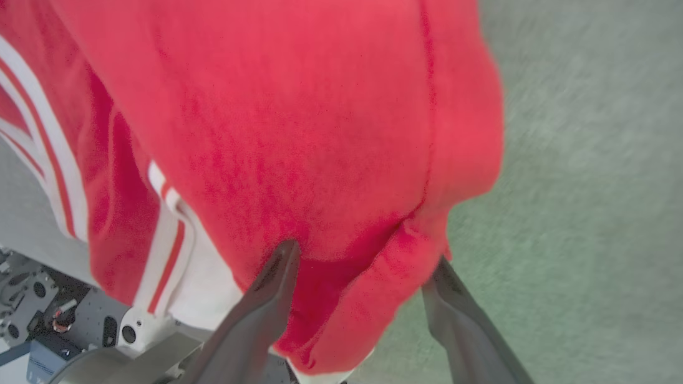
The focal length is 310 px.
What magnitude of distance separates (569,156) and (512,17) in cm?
5.1

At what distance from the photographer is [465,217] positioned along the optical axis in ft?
0.38

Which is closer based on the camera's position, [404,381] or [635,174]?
[635,174]

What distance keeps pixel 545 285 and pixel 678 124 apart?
2.73 inches

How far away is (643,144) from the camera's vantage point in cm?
9.9

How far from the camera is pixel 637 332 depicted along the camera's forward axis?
102 millimetres

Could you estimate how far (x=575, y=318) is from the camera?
0.11 meters

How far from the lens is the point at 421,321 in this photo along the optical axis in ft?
0.40

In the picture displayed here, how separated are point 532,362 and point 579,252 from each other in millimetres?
47

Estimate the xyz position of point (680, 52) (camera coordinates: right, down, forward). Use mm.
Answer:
(110, -46, 94)

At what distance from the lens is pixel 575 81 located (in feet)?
0.34

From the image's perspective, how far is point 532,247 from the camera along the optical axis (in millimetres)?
110

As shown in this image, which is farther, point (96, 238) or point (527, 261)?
point (96, 238)

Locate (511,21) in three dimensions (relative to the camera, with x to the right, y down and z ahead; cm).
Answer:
(5.8, -5.8, 10.6)

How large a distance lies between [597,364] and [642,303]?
0.03 metres

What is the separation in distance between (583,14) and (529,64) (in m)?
0.02

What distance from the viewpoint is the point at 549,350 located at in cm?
11.1

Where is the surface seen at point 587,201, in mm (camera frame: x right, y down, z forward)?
(87, 3, 104)

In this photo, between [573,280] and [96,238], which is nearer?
[573,280]

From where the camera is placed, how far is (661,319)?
0.327 feet

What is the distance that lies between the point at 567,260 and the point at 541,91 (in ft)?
0.20
